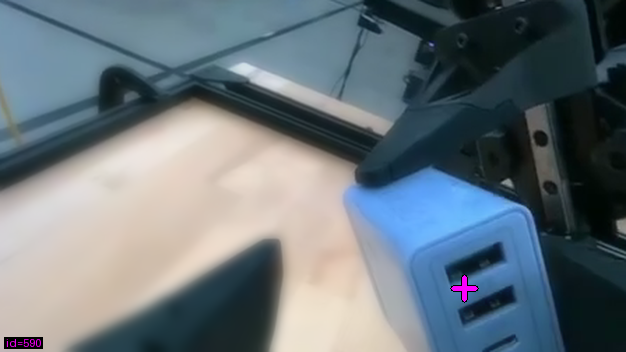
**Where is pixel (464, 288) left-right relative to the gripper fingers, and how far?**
Right by 0.9 cm

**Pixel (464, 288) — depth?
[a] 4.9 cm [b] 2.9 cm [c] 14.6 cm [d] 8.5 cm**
d

